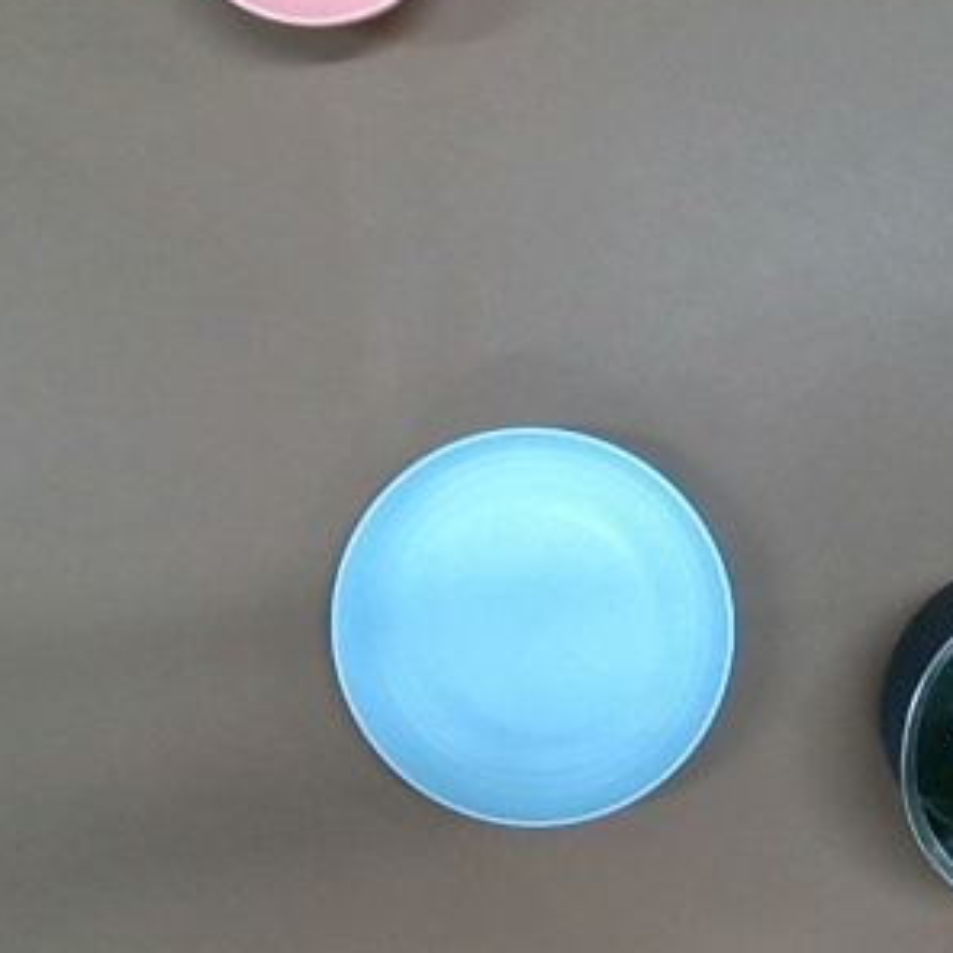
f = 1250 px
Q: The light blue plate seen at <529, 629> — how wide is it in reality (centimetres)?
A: 20.1 cm
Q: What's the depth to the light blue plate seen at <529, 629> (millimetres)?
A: 640 mm
